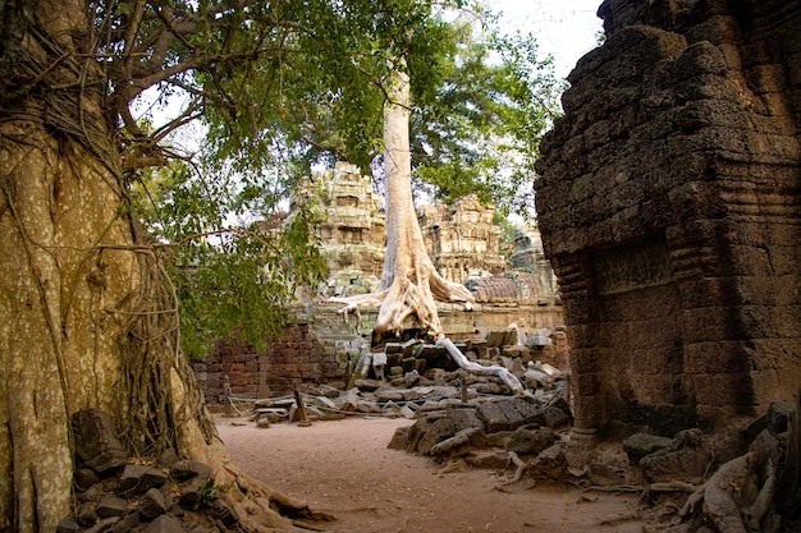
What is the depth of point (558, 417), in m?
7.363
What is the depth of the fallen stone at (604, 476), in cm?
527.7
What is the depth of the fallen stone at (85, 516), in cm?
317.8
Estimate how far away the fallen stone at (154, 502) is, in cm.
326.4
